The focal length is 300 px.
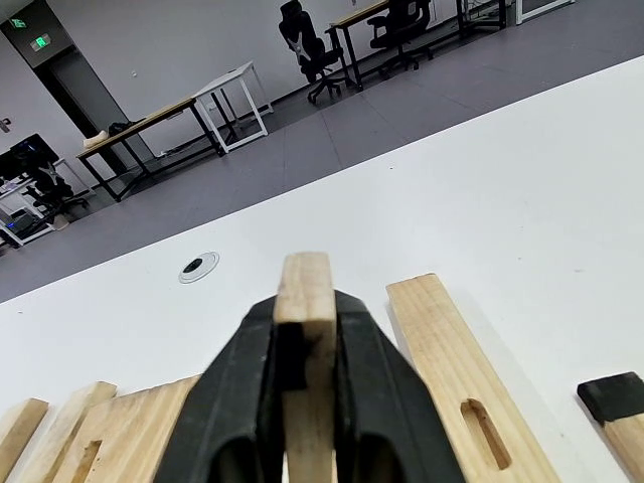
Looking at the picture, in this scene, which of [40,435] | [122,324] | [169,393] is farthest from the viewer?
[122,324]

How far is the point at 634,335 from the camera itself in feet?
0.510

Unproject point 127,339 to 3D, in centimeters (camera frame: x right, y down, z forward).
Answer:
(-20.5, 7.7, 33.3)

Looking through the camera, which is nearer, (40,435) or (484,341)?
(484,341)

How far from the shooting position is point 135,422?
0.204 meters

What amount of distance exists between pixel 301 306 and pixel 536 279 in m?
0.195

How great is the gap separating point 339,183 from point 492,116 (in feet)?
0.635

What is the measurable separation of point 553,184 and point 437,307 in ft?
0.545

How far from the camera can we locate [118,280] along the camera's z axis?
451mm

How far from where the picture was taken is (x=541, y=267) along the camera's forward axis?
0.204 m

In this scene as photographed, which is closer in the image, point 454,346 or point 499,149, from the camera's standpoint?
point 454,346

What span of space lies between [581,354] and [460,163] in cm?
22.2

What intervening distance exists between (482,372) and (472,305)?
0.213 feet

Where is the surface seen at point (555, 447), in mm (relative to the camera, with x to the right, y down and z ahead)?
(107, 79, 135)

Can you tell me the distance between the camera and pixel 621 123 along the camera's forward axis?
0.272m

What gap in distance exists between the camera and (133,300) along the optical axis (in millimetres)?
391

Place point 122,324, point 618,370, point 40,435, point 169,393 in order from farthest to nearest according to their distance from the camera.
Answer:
point 122,324 → point 40,435 → point 169,393 → point 618,370

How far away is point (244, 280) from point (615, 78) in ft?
1.496

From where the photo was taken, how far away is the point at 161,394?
0.209m

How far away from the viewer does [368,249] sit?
0.921ft

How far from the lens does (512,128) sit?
0.326 m

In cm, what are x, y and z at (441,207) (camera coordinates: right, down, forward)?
(11.6, -5.7, 28.3)

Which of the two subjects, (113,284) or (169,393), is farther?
(113,284)
